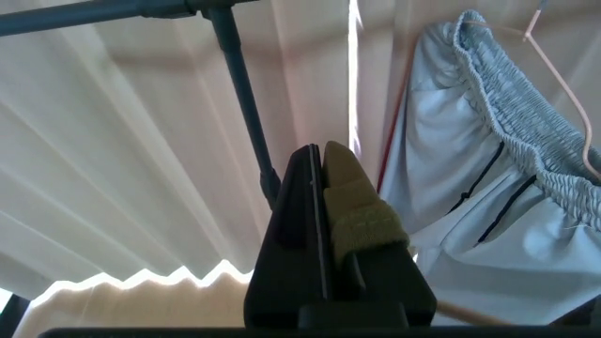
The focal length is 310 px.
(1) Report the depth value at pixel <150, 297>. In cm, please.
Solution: 127.5 cm
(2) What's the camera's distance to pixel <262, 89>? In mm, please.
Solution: 542 mm
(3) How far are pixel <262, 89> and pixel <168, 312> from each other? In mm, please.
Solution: 1098 mm
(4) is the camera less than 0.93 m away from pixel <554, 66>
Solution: Yes
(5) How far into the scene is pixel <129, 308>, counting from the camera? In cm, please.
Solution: 126.6 cm
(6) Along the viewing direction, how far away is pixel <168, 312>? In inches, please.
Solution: 48.4 in
